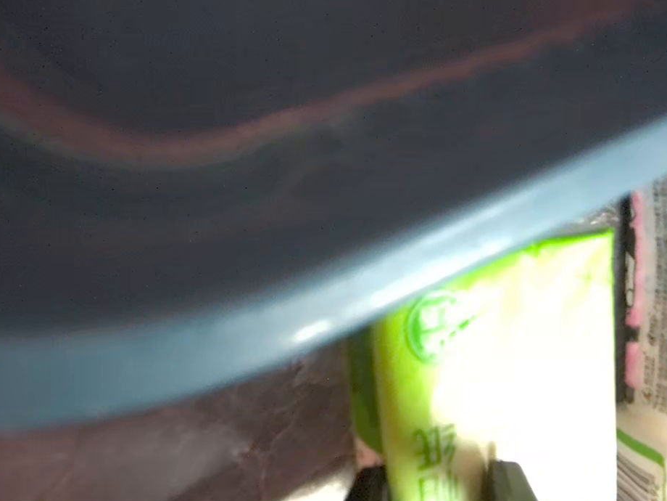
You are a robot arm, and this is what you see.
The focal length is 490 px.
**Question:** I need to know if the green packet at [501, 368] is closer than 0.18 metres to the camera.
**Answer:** yep

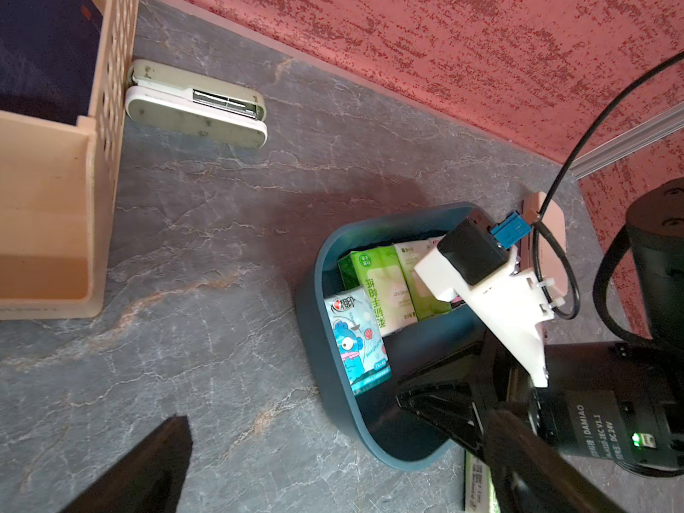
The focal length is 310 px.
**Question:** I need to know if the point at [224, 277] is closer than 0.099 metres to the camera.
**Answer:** nope

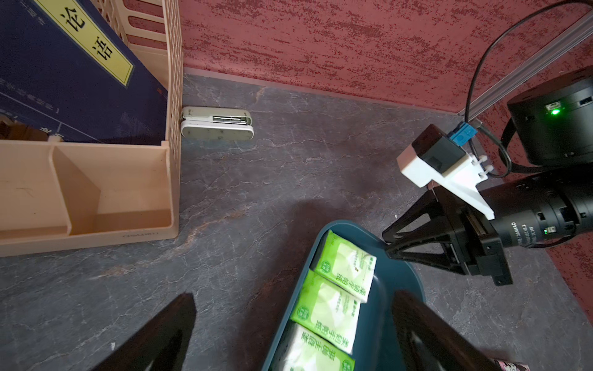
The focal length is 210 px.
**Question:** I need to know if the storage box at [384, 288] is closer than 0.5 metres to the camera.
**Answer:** yep

